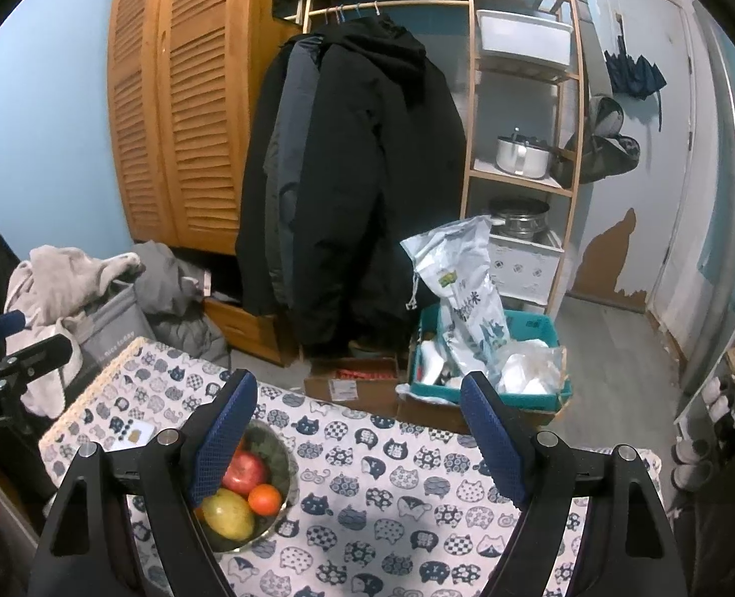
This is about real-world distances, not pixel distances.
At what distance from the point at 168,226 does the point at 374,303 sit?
0.770 meters

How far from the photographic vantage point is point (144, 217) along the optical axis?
36.88 inches

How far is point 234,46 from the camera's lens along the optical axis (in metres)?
0.511

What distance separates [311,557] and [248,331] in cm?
83.4

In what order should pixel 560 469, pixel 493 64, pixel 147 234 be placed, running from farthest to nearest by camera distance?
pixel 147 234 → pixel 493 64 → pixel 560 469

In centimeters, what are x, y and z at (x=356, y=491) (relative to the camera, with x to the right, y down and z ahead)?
(-1.4, 26.9, 37.1)

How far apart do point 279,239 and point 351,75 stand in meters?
0.389

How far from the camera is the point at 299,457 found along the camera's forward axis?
0.426 meters

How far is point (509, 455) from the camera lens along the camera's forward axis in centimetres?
7.3

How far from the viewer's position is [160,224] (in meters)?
0.914

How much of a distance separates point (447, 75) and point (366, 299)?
2.585 feet

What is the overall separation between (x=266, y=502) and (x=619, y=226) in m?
1.816

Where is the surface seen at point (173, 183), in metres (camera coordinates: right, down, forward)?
(-0.616, -0.367, 0.797)

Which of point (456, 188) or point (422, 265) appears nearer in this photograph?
point (422, 265)

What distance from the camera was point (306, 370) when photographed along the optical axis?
106.5 cm

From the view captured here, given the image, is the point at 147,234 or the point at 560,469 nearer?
the point at 560,469

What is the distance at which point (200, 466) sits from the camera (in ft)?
0.215

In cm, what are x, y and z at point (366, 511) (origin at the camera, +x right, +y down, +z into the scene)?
(0.1, 29.2, 35.2)

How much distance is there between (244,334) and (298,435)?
2.161 feet

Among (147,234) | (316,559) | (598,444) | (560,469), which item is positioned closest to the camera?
(560,469)

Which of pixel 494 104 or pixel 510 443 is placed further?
pixel 494 104

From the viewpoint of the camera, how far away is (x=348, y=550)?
303 millimetres

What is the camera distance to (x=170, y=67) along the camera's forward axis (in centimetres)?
57.6
